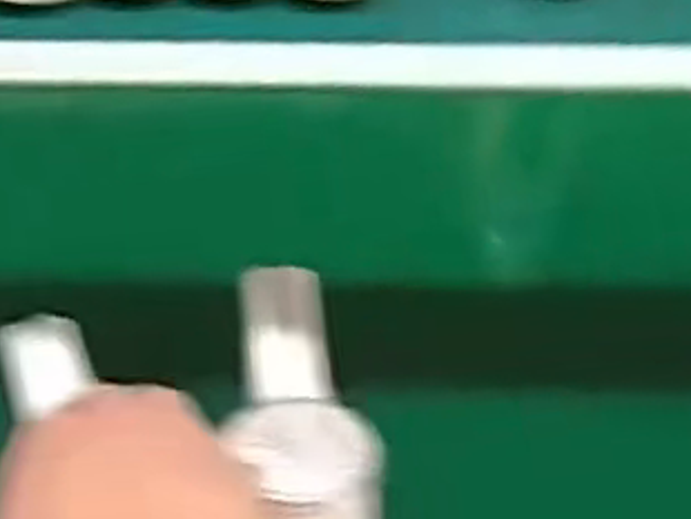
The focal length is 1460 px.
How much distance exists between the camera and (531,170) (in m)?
0.993

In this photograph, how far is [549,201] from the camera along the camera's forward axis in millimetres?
1004

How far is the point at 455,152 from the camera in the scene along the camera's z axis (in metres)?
0.996

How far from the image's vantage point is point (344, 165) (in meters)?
1.009

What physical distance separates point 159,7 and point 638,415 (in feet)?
1.274

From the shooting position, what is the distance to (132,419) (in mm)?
449

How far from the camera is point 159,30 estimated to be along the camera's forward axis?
903 mm

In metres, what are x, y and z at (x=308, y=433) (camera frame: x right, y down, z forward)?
(-0.013, 0.062, 0.526)

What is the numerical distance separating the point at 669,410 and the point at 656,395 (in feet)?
0.038

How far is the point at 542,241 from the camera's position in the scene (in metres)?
1.022

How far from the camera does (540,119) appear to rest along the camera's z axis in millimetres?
969

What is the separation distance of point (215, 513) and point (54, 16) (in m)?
0.553

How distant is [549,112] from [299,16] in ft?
0.585

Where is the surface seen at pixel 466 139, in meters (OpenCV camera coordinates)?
(0.081, -0.081, 0.988)

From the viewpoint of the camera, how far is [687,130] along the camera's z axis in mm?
968

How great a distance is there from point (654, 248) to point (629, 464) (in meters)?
0.325

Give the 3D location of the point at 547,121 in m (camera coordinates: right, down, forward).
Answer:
(0.132, -0.091, 0.968)
